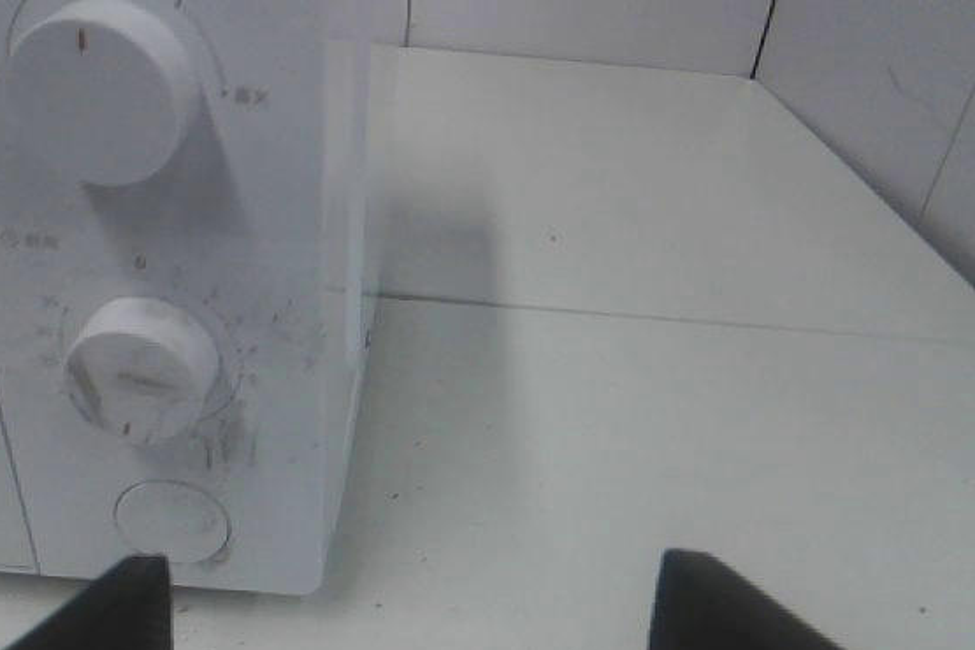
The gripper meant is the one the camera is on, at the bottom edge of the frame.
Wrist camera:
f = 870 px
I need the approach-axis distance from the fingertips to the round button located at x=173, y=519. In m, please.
roughly 0.142 metres
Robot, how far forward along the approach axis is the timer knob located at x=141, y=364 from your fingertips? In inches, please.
roughly 4.4 inches
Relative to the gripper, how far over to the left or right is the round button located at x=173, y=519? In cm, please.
7.2 centimetres left
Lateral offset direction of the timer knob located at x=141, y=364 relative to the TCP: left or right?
left
